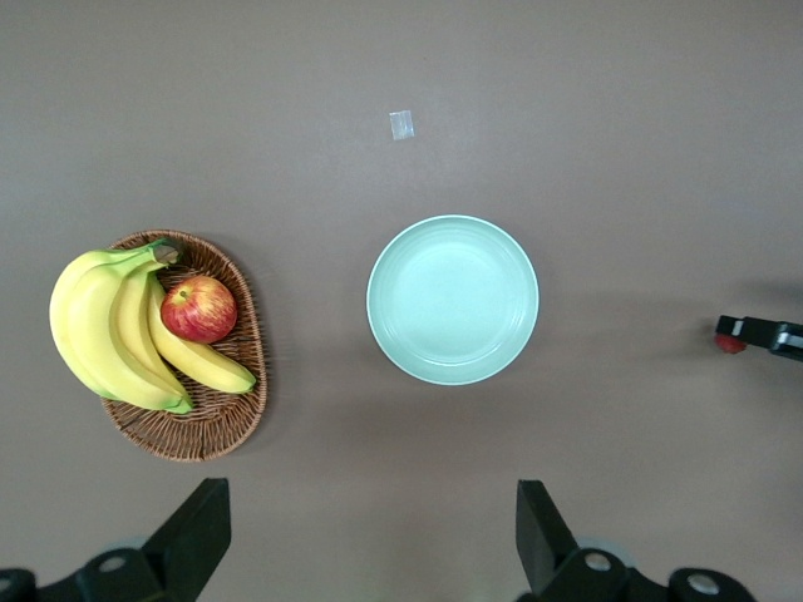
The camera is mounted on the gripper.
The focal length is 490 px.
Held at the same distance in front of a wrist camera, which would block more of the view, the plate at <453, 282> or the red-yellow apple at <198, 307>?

the plate

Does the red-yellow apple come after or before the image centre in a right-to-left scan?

after

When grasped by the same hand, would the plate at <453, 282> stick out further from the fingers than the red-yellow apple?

yes

